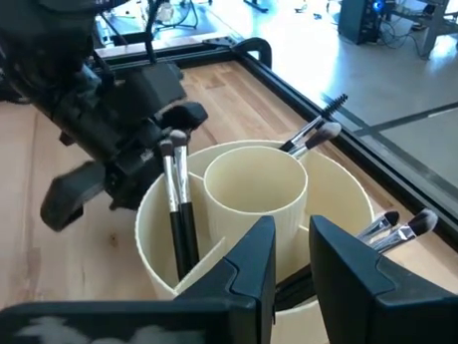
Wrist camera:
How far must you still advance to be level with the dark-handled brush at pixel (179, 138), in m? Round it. Roughly 0.14 m
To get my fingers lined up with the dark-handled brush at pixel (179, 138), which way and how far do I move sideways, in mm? 75 mm left
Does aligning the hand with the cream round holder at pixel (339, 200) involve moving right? Yep
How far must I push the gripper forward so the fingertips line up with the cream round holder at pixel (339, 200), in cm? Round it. Roughly 12 cm
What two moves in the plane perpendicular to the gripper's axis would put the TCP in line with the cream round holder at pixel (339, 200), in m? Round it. 0.04 m right, 0.04 m down
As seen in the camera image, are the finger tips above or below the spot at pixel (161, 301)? Above
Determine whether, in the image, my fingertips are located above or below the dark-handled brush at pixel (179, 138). Below
